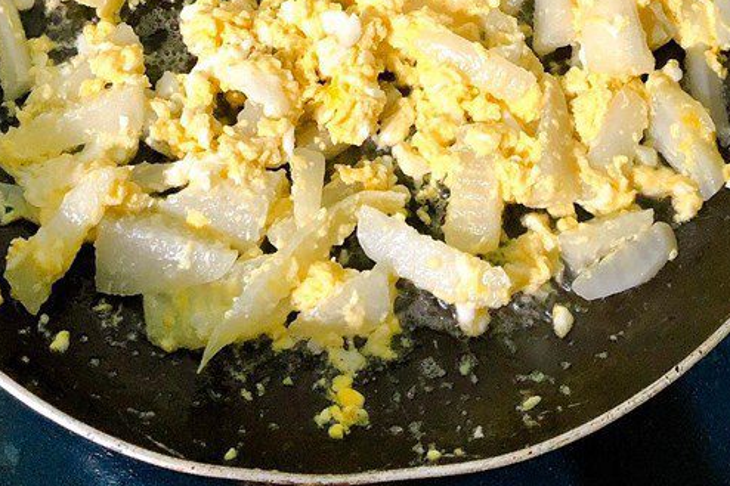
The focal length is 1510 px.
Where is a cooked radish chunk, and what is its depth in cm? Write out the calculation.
Pixel: (430, 262)
Endpoints: (356, 225), (507, 300)
Size in the image = sqrt((507 - 356)**2 + (300 - 225)**2) = 169 px
Physical size ~ 4.5 cm
Depth = focal length * physical size / size in the image = 1510 * 4.5 / 169 = 40.2 cm
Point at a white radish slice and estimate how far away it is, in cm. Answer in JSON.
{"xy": [68, 130], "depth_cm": 42.0}
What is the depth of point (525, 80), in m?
0.426
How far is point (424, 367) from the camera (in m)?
0.405
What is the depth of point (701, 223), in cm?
42.7
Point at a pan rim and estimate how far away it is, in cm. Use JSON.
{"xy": [373, 473], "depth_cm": 35.6}
